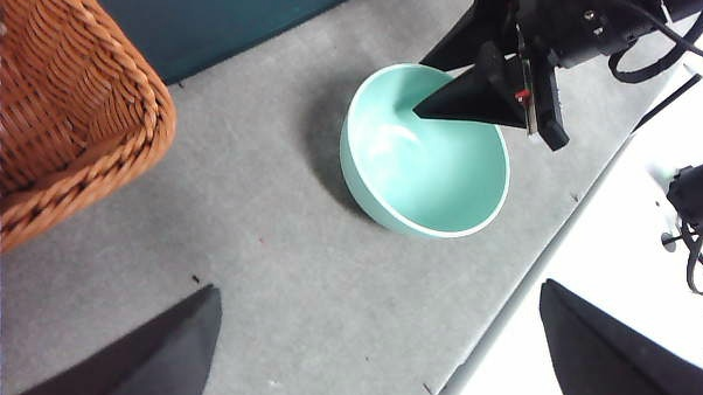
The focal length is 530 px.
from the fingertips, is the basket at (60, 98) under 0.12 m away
No
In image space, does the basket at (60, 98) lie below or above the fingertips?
Above
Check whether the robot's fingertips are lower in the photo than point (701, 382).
No
